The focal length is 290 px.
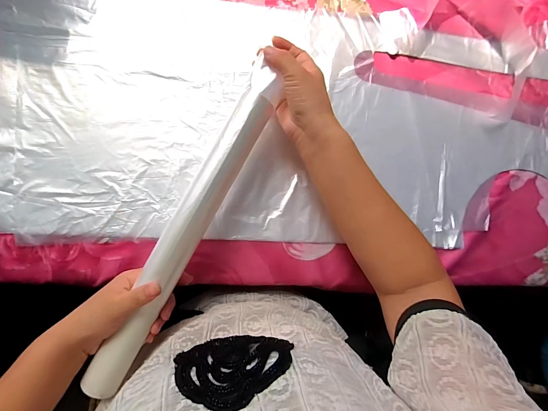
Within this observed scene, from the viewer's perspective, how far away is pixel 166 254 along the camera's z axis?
0.313 meters

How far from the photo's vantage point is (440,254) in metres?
0.410

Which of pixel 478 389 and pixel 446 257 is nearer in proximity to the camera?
pixel 478 389

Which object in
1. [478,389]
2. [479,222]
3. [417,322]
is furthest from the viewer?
[479,222]

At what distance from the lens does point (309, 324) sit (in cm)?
38.7

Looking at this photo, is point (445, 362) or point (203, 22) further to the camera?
point (203, 22)

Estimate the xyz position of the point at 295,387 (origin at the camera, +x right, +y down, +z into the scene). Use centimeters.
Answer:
(1.7, 14.0, 23.1)

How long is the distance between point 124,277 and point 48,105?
227mm

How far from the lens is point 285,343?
279 millimetres

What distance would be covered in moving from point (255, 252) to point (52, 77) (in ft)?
1.076

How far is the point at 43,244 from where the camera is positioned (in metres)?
0.349

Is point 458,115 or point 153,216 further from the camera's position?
point 458,115

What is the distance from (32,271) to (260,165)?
30.3 centimetres

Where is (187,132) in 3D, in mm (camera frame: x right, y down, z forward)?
(-111, -93, 372)

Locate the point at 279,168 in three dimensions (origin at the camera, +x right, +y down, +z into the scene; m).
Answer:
(0.007, -0.049, 0.385)

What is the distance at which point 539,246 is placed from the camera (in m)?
0.430

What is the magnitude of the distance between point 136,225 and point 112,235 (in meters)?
0.030

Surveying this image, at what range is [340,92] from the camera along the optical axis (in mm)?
398

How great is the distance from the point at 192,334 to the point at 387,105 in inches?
14.90

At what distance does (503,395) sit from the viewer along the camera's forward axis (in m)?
0.212

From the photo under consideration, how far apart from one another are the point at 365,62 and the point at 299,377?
1.272 ft

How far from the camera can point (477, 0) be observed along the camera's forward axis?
1.380ft

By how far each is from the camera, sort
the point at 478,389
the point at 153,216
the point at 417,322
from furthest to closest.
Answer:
the point at 153,216 > the point at 417,322 > the point at 478,389
